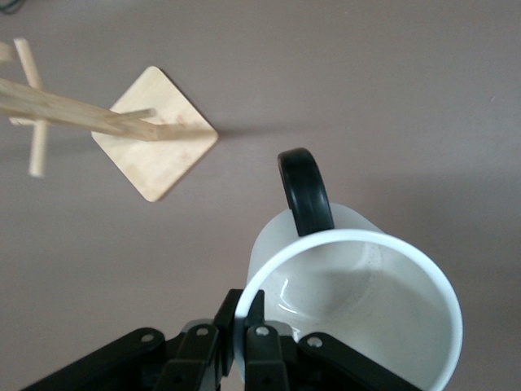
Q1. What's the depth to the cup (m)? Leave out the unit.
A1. 0.199

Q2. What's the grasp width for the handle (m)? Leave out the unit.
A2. 0.016

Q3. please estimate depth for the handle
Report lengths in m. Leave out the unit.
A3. 0.130

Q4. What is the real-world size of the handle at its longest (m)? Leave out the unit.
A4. 0.037

